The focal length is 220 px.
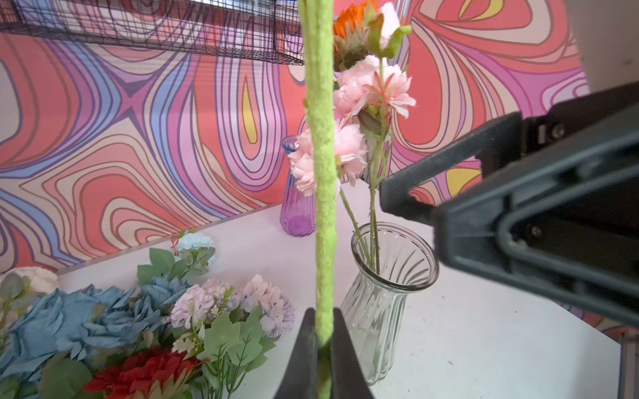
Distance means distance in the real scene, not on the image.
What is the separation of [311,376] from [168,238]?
61.6 centimetres

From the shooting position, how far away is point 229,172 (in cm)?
58.6

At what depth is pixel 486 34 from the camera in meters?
0.52

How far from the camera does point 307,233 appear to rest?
1.887 feet

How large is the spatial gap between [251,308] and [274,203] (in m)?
0.43

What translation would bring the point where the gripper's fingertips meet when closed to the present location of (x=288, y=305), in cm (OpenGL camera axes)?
(-5.4, -12.0, -27.8)

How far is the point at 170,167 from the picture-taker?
0.50 m

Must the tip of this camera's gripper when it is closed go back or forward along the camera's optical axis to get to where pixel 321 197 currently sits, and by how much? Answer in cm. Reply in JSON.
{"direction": "back", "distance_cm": 2.2}

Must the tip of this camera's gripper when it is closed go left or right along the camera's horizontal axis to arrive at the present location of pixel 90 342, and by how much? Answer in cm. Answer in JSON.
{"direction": "left", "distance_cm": 22.3}

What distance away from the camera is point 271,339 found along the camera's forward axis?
31.6 cm

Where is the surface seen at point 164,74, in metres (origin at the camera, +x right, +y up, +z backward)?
(-0.303, 0.218, -0.429)

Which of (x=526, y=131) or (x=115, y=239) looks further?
(x=115, y=239)

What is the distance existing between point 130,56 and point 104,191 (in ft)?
0.81

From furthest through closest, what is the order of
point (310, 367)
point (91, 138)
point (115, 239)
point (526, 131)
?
point (115, 239) > point (91, 138) > point (526, 131) > point (310, 367)

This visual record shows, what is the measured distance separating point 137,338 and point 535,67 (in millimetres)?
806

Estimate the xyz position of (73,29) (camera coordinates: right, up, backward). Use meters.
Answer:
(-0.382, 0.240, -0.343)

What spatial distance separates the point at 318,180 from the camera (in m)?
0.07

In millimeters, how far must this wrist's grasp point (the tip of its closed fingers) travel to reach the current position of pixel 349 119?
162

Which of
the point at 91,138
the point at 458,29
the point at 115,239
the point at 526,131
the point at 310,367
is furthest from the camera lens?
the point at 458,29

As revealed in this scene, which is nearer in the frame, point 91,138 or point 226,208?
point 91,138

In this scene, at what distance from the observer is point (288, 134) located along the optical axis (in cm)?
64.7

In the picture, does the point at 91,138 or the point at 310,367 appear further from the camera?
the point at 91,138

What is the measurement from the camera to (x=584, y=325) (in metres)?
0.45

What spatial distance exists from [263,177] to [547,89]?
0.69 metres

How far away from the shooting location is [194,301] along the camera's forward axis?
0.816 ft

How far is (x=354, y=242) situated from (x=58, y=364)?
0.33 m

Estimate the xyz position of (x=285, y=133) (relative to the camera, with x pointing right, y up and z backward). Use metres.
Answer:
(-0.104, 0.167, -0.640)
